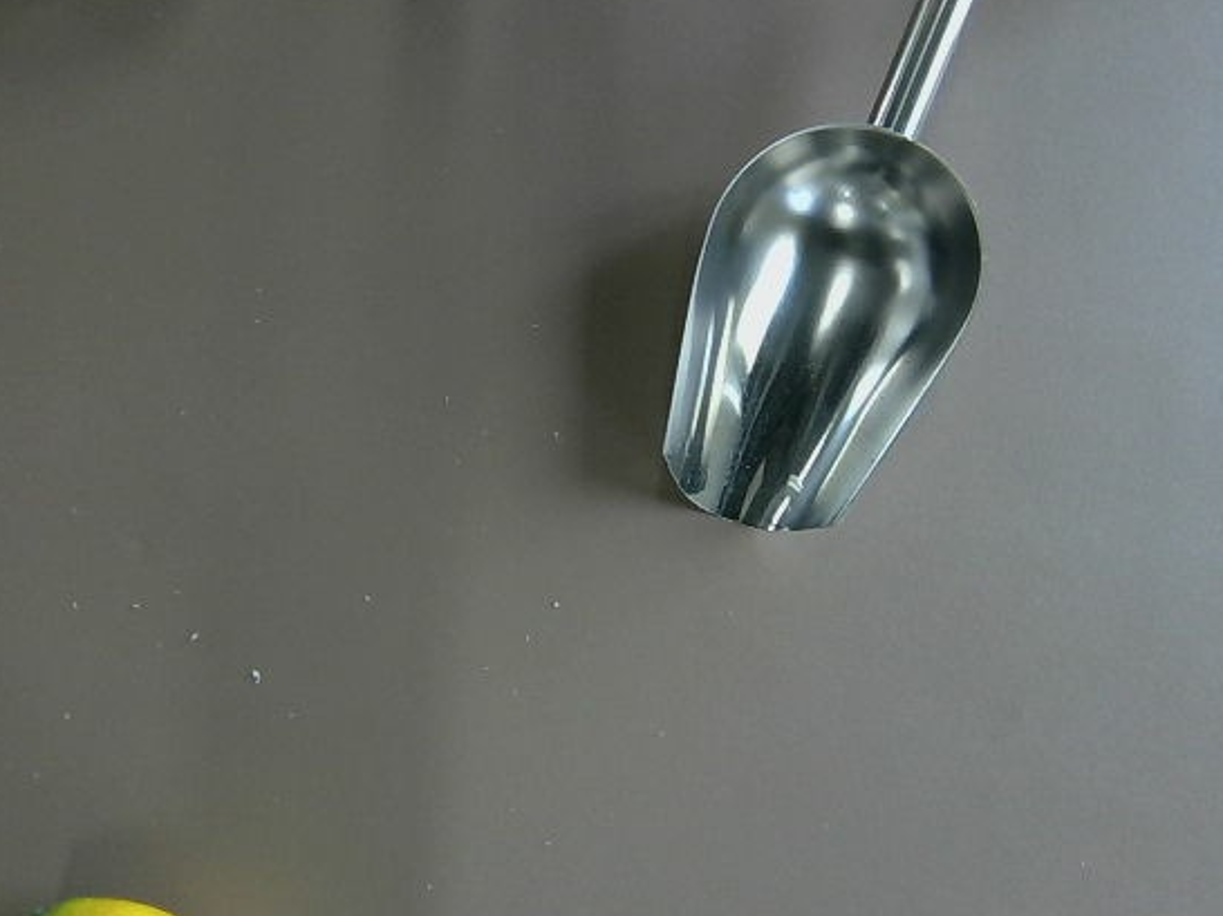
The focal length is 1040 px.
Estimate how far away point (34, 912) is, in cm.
37.5
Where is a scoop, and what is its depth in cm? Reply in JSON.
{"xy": [836, 274], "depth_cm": 38.8}
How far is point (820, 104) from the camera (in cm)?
41.1
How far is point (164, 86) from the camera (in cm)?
40.2
